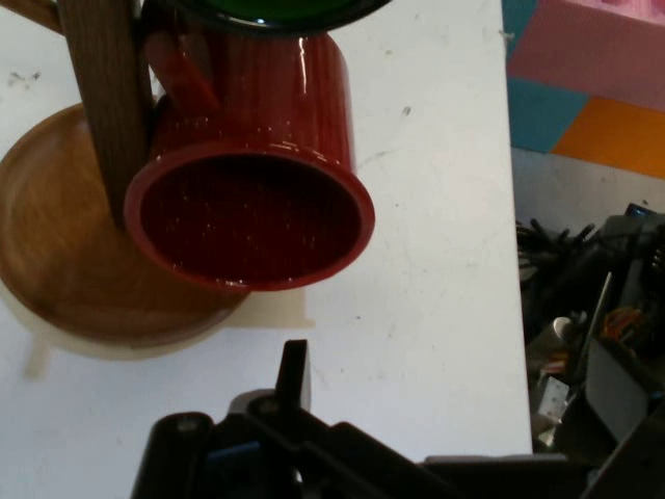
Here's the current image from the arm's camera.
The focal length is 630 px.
Where in the image do you see the wooden post, and how far from the camera (in m)? Not visible? Then just say "unknown".
(104, 103), 0.240 m

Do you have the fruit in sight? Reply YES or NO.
NO.

